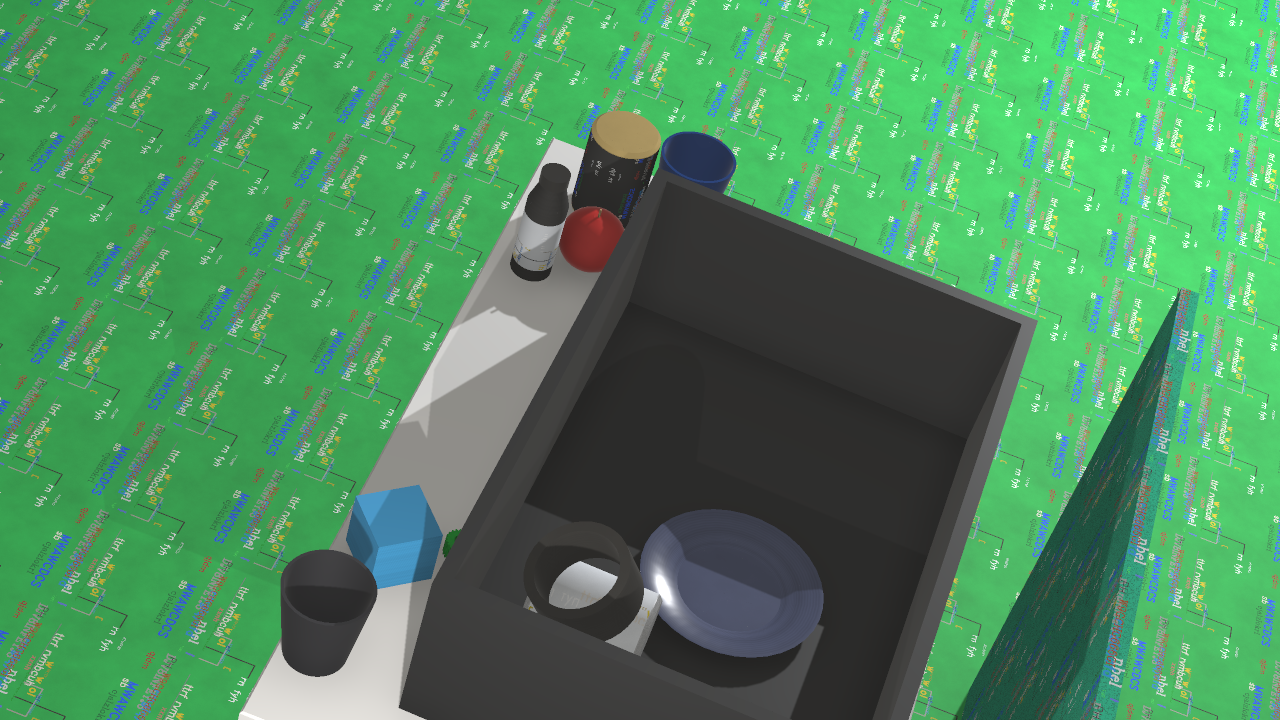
Prompt: How far back from the lens is the cup at x=323, y=609, in meters? Digits only.
Response: 2.18

Prompt: The plate at x=732, y=583 — depth, in meters? Digits only.
Response: 2.33

Prompt: Depth of the can at x=617, y=164 from the viewer, in meters? Digits only.
Response: 2.58

Prompt: the depth at pixel x=378, y=440, in meters? Digits only.
Response: 3.19

Prompt: What distance is the block at x=395, y=535 from the camera at, in meters? Digits only.
Response: 2.21

Prompt: camera to pixel x=340, y=507 distance pls
(Unit: meters) Digits only.
Response: 3.09

Prompt: Could you estimate how far pixel x=575, y=490 is from the camera, in meters? Digits only.
Response: 2.37

Prompt: What's the camera depth reading for pixel x=605, y=358, in meters? Digits only.
Response: 2.51

